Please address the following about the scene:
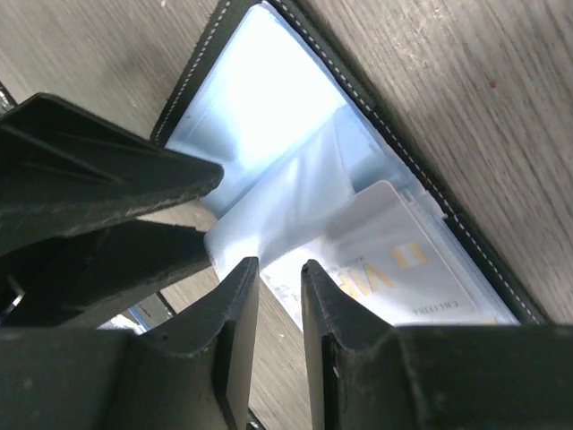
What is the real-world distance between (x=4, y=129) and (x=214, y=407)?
13.0cm

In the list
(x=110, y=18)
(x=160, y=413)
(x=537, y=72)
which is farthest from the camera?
(x=110, y=18)

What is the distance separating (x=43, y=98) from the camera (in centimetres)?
15.1

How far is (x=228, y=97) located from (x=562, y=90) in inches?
3.88

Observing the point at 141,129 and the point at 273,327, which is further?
the point at 273,327

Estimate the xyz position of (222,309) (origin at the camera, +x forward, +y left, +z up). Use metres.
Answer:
(0.092, 0.015, -0.023)

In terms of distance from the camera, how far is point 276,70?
12.1cm

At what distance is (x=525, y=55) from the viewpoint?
93 mm

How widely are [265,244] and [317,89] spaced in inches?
2.44

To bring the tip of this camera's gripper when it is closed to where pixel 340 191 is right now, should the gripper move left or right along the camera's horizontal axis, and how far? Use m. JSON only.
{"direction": "right", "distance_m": 0.021}

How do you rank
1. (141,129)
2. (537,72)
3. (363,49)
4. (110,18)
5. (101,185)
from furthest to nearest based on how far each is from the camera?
(141,129) → (110,18) → (101,185) → (363,49) → (537,72)

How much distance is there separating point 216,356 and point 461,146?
9.0cm

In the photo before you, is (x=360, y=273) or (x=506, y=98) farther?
(x=360, y=273)

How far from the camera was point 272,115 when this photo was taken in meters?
0.132

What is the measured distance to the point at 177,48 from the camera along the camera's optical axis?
154 millimetres

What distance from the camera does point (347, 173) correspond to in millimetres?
127

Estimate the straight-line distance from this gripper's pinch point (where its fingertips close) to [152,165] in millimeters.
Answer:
62

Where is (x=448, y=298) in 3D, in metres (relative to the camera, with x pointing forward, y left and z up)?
(0.128, -0.054, -0.028)

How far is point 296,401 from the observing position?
0.262m

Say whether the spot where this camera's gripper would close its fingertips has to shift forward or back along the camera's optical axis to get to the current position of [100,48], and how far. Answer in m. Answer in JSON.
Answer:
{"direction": "forward", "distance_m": 0.032}

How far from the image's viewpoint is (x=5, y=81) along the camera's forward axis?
25.4cm

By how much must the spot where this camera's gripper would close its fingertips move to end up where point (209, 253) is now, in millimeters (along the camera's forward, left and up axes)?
(21, 30, 3)

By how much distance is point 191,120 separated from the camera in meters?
0.156

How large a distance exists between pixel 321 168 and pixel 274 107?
26 mm

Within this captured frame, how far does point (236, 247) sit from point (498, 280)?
95 mm

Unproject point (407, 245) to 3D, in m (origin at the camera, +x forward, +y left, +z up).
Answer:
(0.127, -0.040, -0.010)

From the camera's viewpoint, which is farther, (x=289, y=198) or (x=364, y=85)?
(x=289, y=198)
